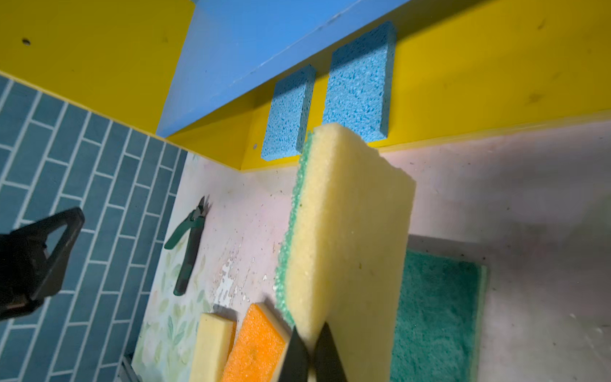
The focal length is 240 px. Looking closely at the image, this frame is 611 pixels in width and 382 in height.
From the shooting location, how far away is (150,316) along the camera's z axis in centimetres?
55.7

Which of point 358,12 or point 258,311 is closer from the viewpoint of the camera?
point 358,12

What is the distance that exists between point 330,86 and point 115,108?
0.263 metres

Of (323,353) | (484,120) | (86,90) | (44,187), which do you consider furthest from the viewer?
(44,187)

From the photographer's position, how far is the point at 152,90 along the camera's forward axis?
0.332 meters

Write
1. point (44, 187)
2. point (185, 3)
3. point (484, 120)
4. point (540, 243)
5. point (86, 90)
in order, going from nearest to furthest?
point (540, 243)
point (484, 120)
point (86, 90)
point (185, 3)
point (44, 187)

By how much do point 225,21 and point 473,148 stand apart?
24.9 centimetres

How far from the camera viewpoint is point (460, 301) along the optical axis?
0.155m

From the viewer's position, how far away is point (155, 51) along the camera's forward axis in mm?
336

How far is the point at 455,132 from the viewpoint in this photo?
0.195m

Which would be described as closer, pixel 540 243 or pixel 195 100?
pixel 540 243

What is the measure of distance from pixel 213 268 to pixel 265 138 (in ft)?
0.743

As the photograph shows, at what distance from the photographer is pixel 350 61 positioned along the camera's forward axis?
27.4cm

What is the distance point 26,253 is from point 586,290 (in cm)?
39.3

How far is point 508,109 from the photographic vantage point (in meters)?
0.174

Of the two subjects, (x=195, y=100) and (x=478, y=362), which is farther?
(x=195, y=100)

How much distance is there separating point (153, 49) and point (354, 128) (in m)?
0.294

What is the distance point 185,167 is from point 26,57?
1.345 feet

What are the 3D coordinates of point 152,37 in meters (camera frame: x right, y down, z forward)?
(-0.205, -0.192, 0.334)

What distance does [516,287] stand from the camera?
0.501 ft

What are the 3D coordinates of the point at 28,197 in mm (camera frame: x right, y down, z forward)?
(-558, 13, 501)

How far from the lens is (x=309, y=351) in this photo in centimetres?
7.2

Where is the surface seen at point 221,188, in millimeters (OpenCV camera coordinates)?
(-163, -3, 479)
